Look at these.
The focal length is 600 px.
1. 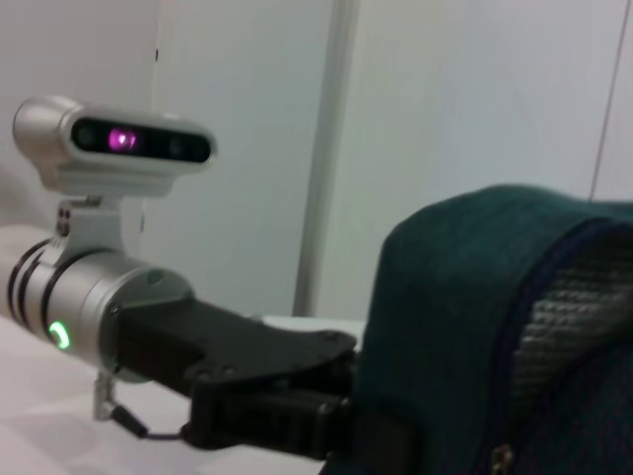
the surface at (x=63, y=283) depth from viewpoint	28.1 cm
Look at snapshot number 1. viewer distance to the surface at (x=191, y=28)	104.2 cm
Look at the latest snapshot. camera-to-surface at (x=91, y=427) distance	41.2 cm
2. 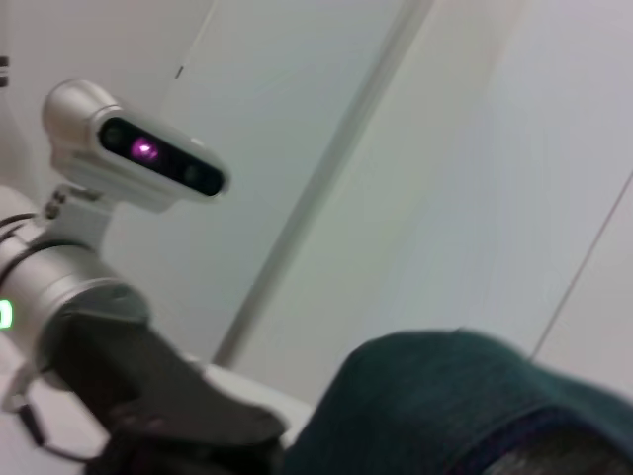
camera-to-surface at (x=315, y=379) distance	92.4 cm
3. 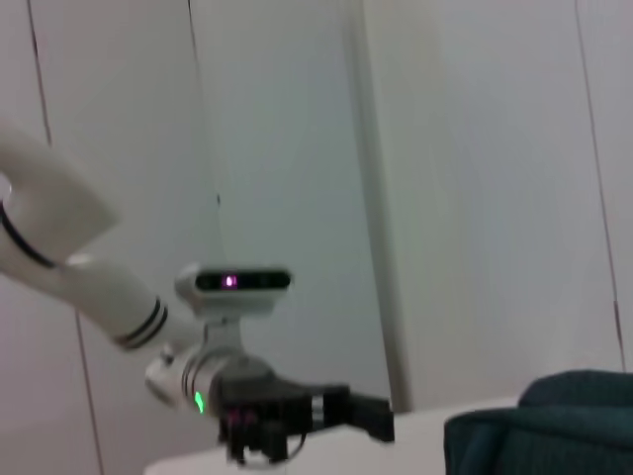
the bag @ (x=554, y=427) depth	27.7 cm
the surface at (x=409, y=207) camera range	115.6 cm
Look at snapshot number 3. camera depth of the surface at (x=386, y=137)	120.1 cm
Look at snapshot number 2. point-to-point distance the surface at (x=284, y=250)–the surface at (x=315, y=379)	31.3 cm
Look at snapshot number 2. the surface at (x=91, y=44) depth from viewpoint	101.3 cm
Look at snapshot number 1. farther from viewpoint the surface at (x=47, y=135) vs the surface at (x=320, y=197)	The surface at (x=320, y=197)
